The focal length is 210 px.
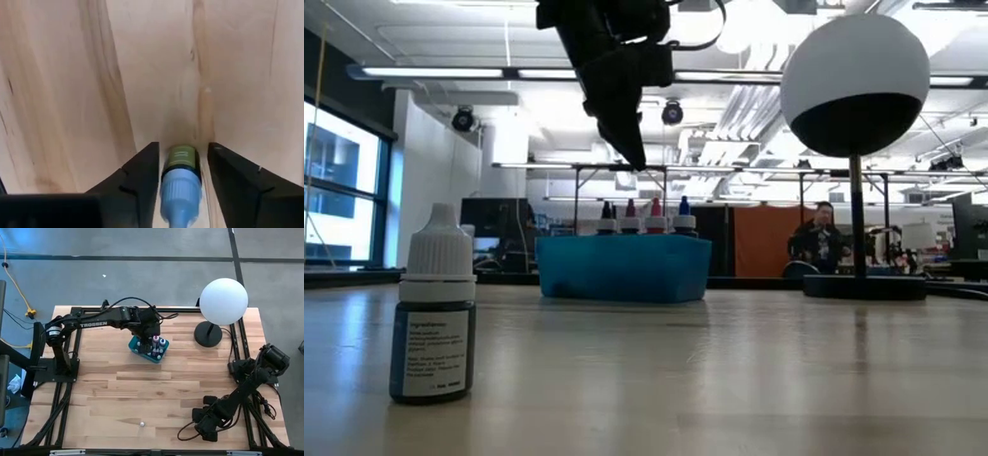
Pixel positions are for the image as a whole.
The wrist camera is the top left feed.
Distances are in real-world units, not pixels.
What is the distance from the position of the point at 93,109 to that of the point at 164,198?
6.2 cm

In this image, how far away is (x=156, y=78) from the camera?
10.3cm

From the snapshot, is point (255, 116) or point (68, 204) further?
point (255, 116)

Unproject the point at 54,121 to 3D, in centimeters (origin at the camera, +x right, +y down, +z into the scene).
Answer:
(-5.5, 0.4, 12.1)

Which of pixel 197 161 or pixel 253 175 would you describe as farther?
pixel 197 161

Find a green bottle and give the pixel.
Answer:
[181,157]

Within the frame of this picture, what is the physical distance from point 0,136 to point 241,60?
14.3 centimetres

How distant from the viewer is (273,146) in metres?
0.102

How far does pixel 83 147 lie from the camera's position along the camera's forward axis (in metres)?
0.122

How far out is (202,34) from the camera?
0.094 metres

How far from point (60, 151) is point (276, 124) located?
0.121 metres

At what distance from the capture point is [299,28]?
8.6cm

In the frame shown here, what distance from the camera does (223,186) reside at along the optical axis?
0.082 meters

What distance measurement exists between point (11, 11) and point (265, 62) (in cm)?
12.6

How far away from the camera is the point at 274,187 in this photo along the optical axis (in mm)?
58

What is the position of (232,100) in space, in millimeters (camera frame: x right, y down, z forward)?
(40, -7, 100)

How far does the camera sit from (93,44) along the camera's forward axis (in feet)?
0.342

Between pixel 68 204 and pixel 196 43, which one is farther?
pixel 196 43
